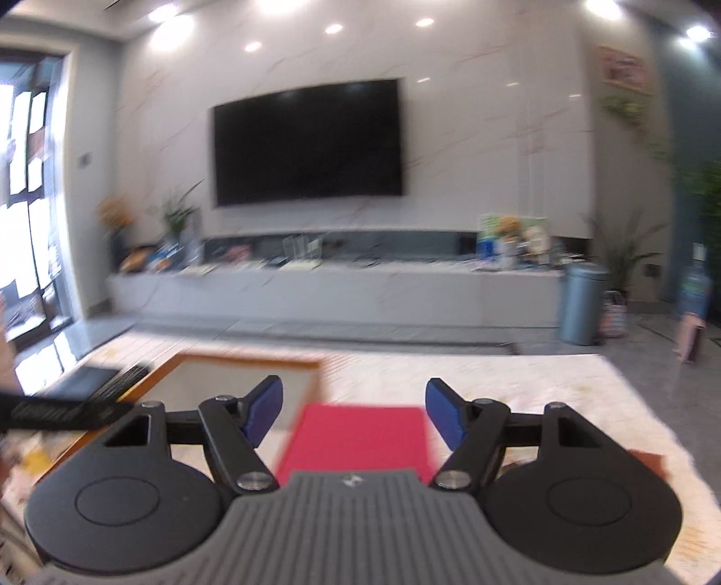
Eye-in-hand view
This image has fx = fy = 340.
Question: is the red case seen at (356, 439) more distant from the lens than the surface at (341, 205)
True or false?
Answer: False

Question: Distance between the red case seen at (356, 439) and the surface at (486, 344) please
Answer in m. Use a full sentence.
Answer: Between the red case seen at (356, 439) and the surface at (486, 344), the distance is 1.42 meters.

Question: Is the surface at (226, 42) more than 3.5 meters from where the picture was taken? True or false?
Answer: False

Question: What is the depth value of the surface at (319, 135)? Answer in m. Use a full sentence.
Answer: From the lens, the surface at (319, 135) is about 1.67 meters away.

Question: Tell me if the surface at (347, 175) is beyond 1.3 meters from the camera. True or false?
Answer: True

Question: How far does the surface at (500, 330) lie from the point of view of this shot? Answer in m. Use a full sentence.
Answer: The estimated depth of the surface at (500, 330) from the camera is 1.65 meters.

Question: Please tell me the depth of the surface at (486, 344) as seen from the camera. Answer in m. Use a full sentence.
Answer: The z-distance from the camera to the surface at (486, 344) is 1.52 meters.

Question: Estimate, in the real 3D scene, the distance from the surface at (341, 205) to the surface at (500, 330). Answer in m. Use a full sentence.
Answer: The estimated distance from the surface at (500, 330) to the surface at (341, 205) is 1.12 meters.

